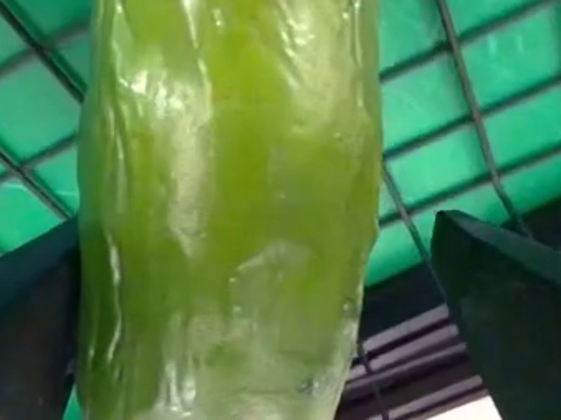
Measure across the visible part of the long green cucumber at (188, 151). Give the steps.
Physical size ≈ 4.6 cm
Opposite edges: (80, 150), (381, 153)
Size in the image = sqrt((381 - 80)^2 + (153 - 150)^2) = 301 px
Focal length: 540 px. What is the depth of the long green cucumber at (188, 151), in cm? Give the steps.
Depth = focal length * physical size / size in the image = 540 * 4.6 / 301 = 8.3 cm
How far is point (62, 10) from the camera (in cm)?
12.2
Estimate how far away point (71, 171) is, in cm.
15.0
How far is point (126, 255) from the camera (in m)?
0.079
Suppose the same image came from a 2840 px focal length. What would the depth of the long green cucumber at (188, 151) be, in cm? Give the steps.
Depth = focal length * physical size / size in the image = 2840 * 4.6 / 301 = 43.4 cm
